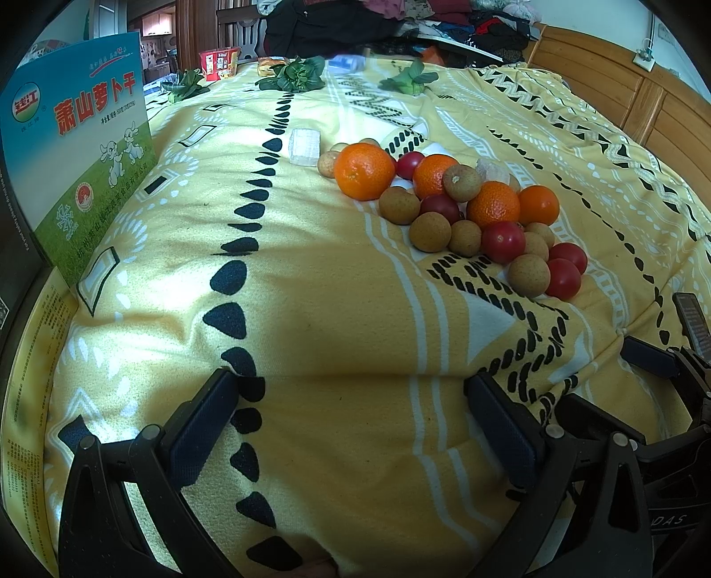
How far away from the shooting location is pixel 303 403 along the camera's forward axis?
0.085 m

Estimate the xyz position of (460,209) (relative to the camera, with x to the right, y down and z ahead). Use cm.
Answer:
(7.0, -5.8, 16.6)

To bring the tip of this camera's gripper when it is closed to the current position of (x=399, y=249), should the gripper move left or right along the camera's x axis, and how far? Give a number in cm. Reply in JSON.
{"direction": "right", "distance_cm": 2.4}

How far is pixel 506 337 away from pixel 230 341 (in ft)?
0.353

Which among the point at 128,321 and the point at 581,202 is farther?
the point at 581,202

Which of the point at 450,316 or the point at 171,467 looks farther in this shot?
the point at 450,316

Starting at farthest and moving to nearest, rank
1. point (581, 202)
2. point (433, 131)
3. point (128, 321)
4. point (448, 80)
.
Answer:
point (448, 80) > point (433, 131) > point (581, 202) > point (128, 321)

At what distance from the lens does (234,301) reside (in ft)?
0.292

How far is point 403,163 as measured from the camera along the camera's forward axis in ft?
0.658

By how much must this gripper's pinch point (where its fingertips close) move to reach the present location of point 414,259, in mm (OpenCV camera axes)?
(32, -55, 14)

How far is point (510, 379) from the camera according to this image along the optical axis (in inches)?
3.96

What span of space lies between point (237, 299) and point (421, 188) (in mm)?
148

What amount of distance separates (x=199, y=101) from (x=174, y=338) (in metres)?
0.491

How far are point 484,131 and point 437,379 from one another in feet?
1.210

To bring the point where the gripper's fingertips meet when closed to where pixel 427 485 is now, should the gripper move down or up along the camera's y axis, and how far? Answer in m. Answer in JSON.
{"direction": "down", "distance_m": 0.027}

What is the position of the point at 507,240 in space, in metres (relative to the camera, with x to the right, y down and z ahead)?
(0.086, -0.032, 0.136)

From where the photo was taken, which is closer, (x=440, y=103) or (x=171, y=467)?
(x=171, y=467)

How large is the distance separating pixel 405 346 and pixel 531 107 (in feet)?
2.666

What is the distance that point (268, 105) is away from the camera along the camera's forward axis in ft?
0.890

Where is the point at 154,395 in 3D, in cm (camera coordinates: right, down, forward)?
(-7.3, 3.6, 7.5)

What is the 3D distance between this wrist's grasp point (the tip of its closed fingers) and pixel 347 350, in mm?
44

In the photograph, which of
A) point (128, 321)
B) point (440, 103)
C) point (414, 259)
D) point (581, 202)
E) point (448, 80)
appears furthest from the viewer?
point (448, 80)

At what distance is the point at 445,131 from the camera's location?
0.289 m

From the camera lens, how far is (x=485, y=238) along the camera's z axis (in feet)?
0.470

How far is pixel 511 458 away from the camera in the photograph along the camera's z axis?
0.208 ft

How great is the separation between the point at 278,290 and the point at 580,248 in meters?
0.197

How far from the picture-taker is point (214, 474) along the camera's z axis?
67 mm
